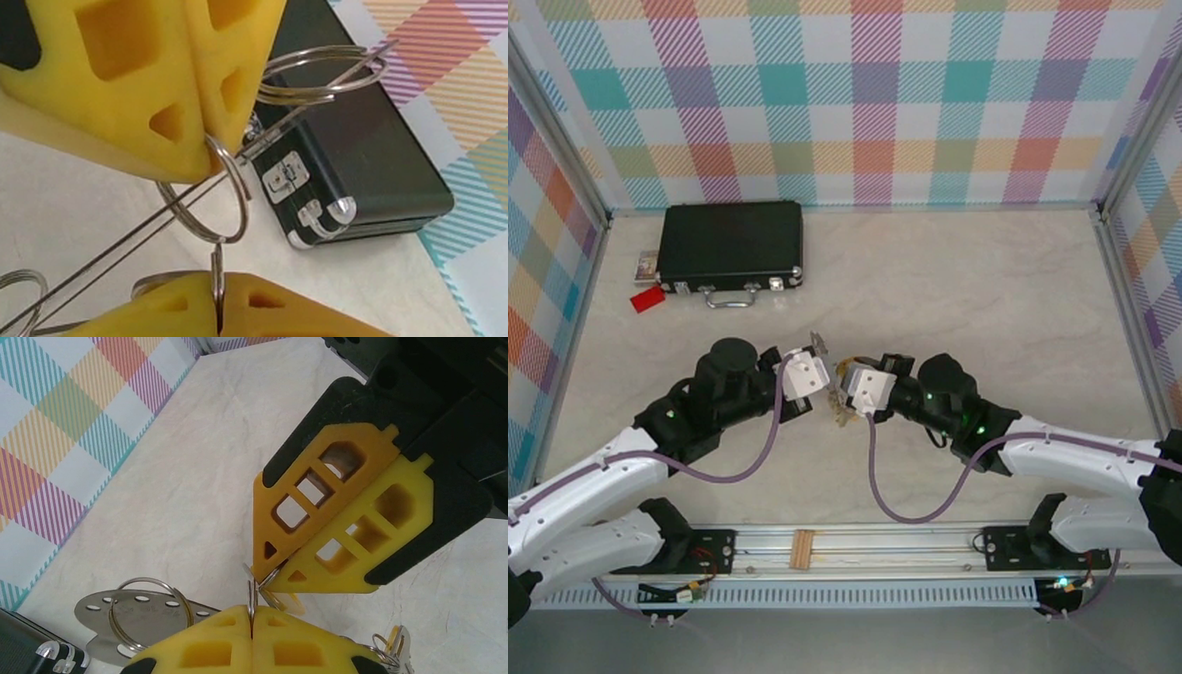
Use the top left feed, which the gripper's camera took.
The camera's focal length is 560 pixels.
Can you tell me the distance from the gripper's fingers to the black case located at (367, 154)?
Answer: About 16.2 in from the black case located at (367, 154).
